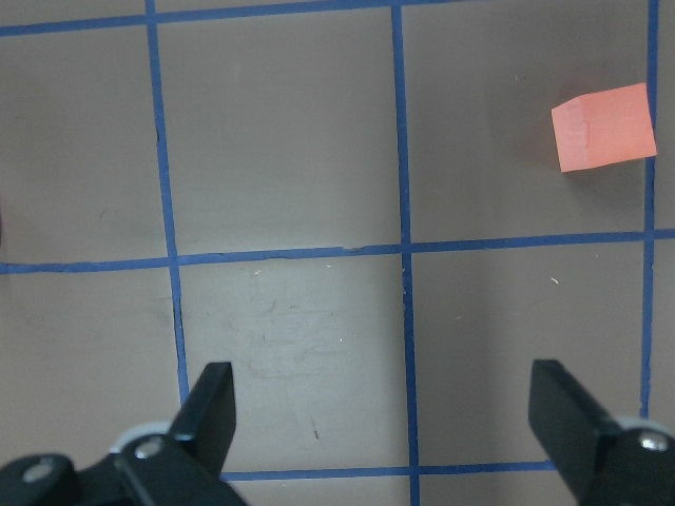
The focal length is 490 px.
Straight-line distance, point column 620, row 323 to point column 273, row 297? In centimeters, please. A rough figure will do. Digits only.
35

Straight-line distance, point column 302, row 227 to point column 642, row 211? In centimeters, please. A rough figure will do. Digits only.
34

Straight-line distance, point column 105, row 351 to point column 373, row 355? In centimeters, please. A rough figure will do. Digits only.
28

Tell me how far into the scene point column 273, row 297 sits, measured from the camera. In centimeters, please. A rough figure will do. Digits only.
51

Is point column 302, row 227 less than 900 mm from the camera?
Yes

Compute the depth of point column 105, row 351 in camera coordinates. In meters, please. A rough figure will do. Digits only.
0.52

